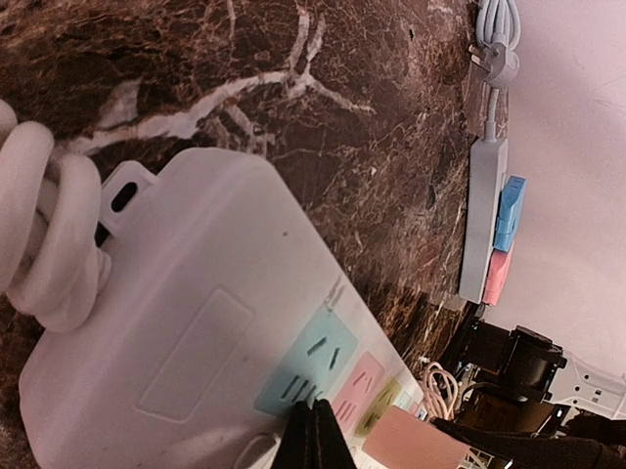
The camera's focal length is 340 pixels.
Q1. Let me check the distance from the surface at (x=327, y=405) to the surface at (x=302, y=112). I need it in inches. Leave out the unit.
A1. 4

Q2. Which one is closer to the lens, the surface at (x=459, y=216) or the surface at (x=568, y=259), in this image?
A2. surface at (x=459, y=216)

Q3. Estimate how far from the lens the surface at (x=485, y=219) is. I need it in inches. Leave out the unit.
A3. 11

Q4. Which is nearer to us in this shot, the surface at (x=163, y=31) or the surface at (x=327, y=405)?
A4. surface at (x=163, y=31)

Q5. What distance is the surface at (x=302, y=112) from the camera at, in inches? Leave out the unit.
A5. 4

